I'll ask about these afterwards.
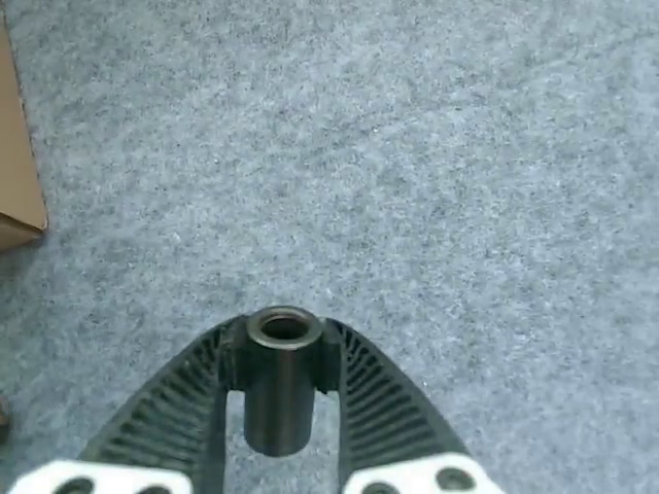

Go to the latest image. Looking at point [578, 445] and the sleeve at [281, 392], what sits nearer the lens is the sleeve at [281, 392].
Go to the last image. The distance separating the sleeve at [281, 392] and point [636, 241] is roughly 13.1 centimetres.
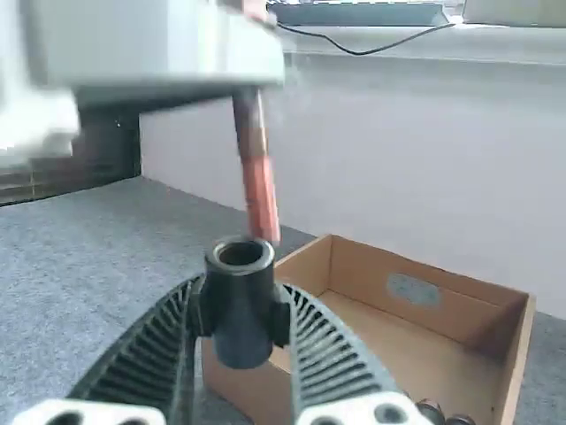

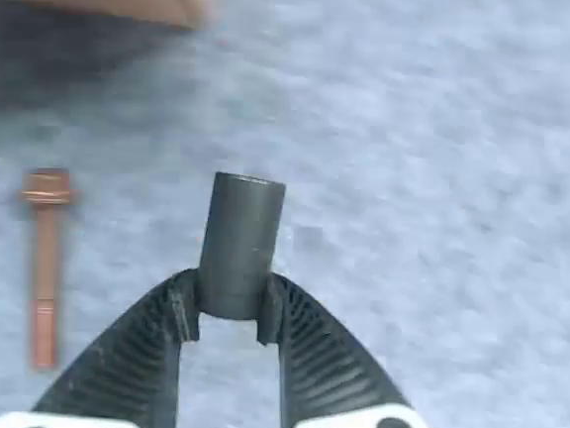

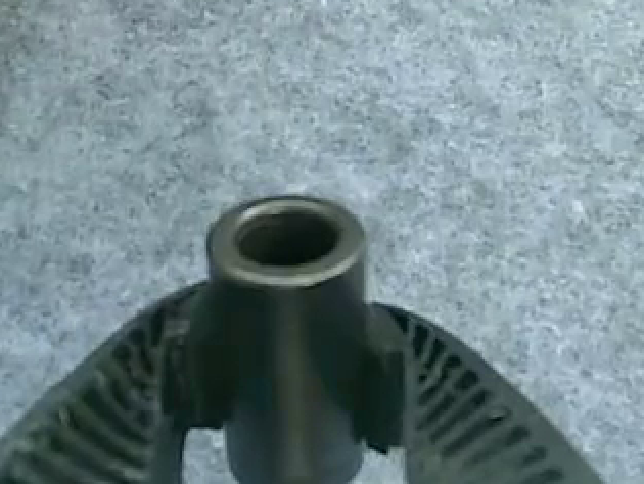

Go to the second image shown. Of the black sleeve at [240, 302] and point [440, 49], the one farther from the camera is point [440, 49].
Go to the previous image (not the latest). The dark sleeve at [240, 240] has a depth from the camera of 11.4 centimetres.
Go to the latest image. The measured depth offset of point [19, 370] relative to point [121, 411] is 6.0 centimetres.
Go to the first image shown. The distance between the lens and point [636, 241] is 16.0 centimetres.
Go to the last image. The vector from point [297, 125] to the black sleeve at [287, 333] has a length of 7.1 centimetres.
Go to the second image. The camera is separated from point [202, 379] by 29.8 centimetres.
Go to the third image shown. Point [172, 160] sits 15.8 centimetres from the camera.
